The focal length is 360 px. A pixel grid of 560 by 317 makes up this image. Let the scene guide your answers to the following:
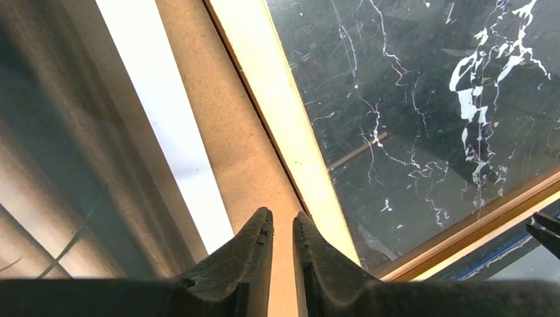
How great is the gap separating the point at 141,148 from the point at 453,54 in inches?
6.32

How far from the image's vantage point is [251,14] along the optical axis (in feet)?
0.410

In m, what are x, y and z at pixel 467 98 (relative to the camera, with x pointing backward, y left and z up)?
(-0.215, -0.112, 0.036)

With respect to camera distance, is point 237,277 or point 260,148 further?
point 260,148

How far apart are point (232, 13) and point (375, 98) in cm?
9.2

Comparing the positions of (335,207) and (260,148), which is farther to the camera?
(335,207)

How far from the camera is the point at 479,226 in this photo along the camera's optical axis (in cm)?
31.6

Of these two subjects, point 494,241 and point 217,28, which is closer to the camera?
point 217,28

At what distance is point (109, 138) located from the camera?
14.1 cm

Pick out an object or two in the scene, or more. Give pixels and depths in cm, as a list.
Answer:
- brown backing board [231,117]: 15.5 cm

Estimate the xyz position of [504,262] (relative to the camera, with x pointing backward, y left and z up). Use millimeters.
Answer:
(-414, -265, -122)

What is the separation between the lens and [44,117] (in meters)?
0.127

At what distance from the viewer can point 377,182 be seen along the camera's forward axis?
0.754 ft

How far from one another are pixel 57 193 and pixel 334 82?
0.420ft

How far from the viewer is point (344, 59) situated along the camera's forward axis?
0.165 meters

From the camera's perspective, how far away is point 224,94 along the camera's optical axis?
0.148 m

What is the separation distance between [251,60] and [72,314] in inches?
4.50

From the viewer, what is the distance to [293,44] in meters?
0.151
